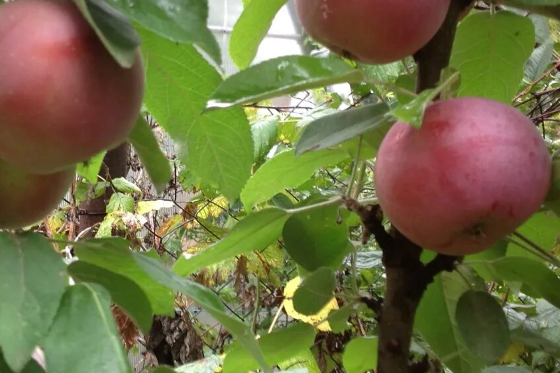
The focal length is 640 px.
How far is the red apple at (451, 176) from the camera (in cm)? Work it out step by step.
Edges: (374, 176), (551, 176)
Real span ≈ 9.6 cm
Span in pixels = 551 - 374 = 177 px
Distance from the camera = focal length · real span / span in pixels = 640 · 9.6 / 177 = 34.7 cm
